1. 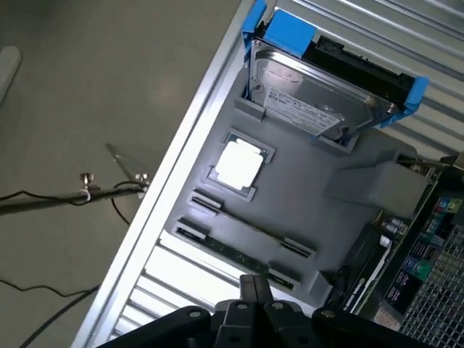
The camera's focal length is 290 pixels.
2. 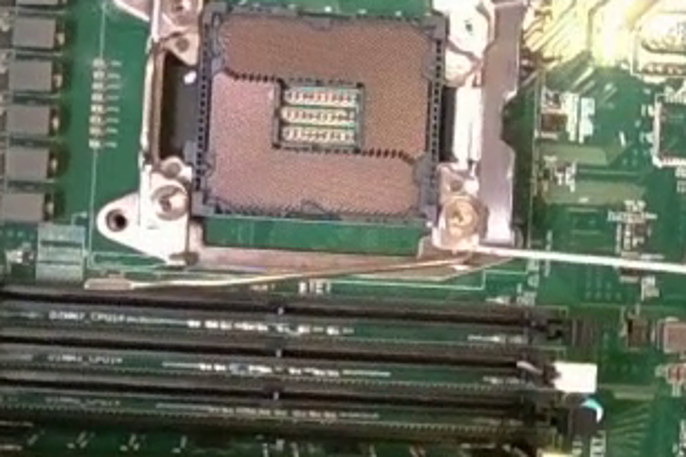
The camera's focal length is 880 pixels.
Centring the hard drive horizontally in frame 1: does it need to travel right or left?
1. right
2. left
2
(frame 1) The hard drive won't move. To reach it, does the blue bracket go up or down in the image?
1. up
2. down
2
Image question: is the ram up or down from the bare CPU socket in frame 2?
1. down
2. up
1
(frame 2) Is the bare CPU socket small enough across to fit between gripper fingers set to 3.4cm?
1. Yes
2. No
2
